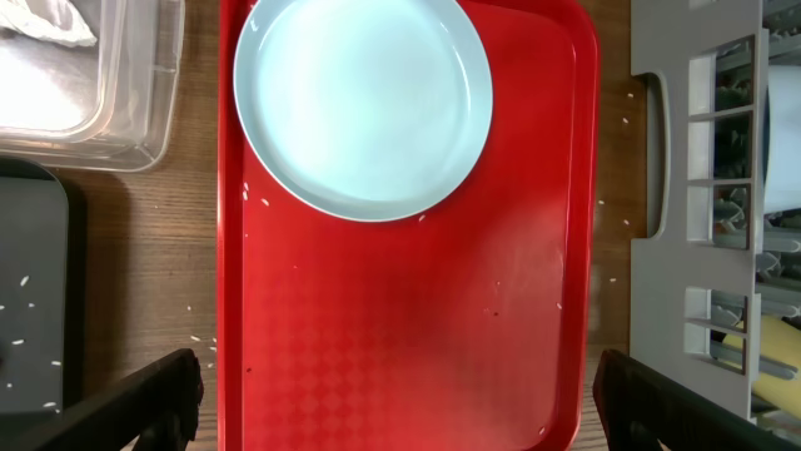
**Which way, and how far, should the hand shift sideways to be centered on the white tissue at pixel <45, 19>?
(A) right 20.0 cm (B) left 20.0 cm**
B

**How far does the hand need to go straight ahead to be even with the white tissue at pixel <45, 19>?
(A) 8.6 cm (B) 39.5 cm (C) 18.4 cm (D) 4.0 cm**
C

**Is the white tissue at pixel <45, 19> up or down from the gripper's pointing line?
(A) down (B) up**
B

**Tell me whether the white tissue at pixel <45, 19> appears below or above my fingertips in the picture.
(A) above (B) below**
A

